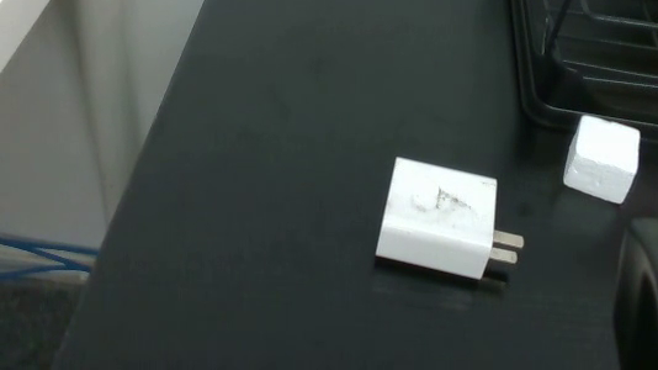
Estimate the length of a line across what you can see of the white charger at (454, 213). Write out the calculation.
True size ≈ 5.0 cm
Edges: (441, 271), (464, 172)
Apparent size = √((464 - 441)² + (271 - 172)²) = 102 px
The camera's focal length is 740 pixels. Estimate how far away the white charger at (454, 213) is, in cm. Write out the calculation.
Depth = focal length × true size / apparent size = 740 × 5.0 / 102 = 36.3 cm
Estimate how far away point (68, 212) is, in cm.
93.5
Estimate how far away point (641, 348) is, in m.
0.100
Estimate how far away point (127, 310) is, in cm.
32.0
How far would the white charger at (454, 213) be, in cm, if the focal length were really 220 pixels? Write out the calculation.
Depth = focal length × true size / apparent size = 220 × 5.0 / 102 = 10.8 cm
